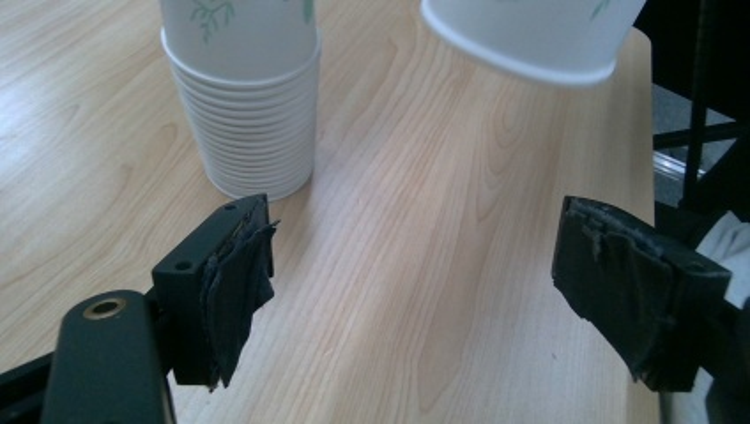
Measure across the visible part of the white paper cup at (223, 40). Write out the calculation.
Physical size ≈ 6.4 cm
Endpoints: (167, 40), (315, 40)
Size in the image = 315 − 167 = 148 px
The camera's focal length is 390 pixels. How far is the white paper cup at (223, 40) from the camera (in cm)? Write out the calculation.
Depth = focal length × physical size ÷ size in the image = 390 × 6.4 ÷ 148 = 16.9 cm
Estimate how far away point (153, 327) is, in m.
0.063
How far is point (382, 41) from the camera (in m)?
0.354
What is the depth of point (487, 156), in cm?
29.8
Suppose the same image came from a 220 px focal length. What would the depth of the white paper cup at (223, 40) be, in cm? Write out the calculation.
Depth = focal length × physical size ÷ size in the image = 220 × 6.4 ÷ 148 = 9.5 cm
